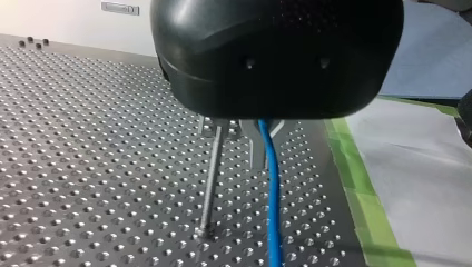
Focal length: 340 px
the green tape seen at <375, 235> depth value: 0.35 m
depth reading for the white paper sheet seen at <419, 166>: 0.51 m
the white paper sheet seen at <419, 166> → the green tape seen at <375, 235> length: 0.21 m
